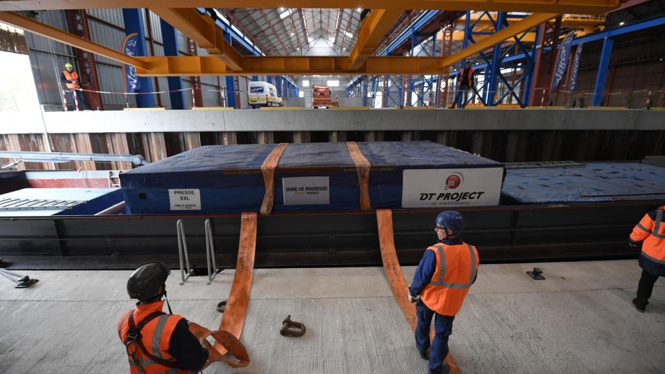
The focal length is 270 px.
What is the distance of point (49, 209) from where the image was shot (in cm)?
470

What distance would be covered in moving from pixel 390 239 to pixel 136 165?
9.82 m

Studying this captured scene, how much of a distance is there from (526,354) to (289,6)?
4.71m

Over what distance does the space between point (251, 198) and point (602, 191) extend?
6.35m

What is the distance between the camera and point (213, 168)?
14.1 feet

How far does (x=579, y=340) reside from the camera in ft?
9.78

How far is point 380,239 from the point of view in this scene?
4.32 metres

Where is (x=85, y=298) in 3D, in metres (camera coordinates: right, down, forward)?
(-3.27, 1.47, 3.62)

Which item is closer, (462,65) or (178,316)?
(178,316)

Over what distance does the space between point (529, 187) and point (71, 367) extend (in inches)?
285

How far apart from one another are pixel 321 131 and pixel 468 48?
17.4 ft

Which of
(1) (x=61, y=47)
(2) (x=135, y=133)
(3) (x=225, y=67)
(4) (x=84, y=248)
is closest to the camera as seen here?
(4) (x=84, y=248)

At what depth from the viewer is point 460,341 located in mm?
2967

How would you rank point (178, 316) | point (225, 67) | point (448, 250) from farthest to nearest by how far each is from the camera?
point (225, 67) → point (448, 250) → point (178, 316)

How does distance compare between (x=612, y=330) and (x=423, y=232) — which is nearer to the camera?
(x=612, y=330)

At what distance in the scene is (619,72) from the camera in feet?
83.3

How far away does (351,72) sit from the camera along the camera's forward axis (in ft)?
24.4

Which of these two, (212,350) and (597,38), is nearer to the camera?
(212,350)

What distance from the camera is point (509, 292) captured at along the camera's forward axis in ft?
12.3

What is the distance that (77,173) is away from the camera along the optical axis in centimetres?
833

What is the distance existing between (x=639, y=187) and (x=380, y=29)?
5.96 metres

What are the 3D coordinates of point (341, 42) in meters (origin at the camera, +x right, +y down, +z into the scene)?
(1.40, -23.01, 43.72)

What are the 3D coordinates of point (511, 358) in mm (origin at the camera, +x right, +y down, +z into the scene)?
(1810, 1728, 2771)
